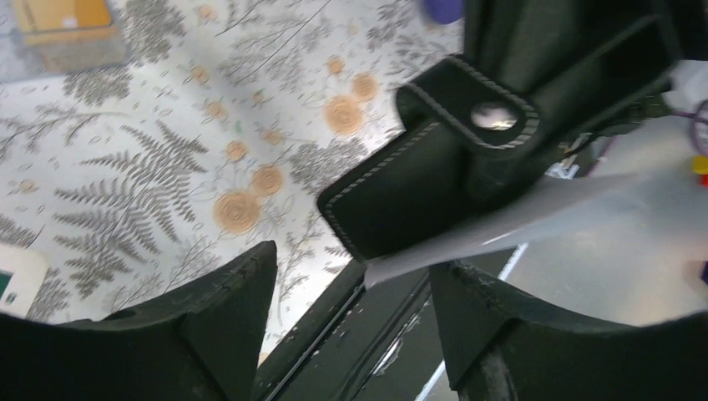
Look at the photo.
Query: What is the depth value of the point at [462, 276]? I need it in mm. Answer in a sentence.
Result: From where the picture was taken, the point at [462, 276] is about 106 mm away.
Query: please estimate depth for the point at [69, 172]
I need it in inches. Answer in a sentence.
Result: From the viewpoint of this photo, the point at [69, 172] is 11.4 in away.
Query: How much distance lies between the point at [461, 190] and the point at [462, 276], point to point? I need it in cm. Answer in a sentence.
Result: Between the point at [461, 190] and the point at [462, 276], the distance is 4.6 cm.
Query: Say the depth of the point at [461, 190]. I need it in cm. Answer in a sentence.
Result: The z-distance from the camera to the point at [461, 190] is 14.3 cm.
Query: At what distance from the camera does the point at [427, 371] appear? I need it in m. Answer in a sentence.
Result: The z-distance from the camera to the point at [427, 371] is 0.383 m.
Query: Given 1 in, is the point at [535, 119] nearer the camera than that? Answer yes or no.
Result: no
